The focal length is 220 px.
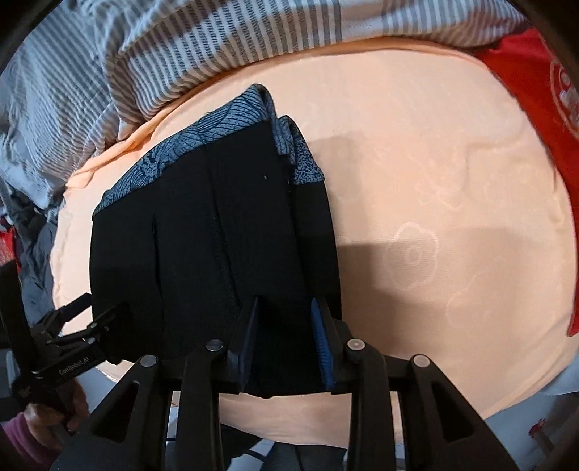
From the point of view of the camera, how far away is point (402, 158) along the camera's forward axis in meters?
0.175

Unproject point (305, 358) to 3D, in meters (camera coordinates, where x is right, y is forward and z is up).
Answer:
(0.010, 0.109, -0.059)

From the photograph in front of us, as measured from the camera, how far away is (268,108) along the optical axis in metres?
0.116

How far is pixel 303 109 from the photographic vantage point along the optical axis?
211 millimetres

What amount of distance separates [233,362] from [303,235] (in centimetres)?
7.7

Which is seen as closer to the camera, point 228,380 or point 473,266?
point 228,380

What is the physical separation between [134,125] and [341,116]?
365 millimetres

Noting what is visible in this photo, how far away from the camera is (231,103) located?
0.117 metres

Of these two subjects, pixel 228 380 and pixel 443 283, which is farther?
pixel 443 283

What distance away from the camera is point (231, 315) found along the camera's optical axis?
0.384 feet

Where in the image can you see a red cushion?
(535, 90)

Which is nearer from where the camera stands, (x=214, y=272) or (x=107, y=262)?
(x=214, y=272)

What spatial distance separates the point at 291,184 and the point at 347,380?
4.05 inches

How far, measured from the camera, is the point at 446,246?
6.05 inches

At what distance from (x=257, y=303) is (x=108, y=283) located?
176 mm

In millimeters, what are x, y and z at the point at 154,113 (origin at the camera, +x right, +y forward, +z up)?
(-230, 288, 234)

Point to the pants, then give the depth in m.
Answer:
(216, 236), 0.119 m

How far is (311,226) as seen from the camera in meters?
0.126

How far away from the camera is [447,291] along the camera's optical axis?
0.149 m
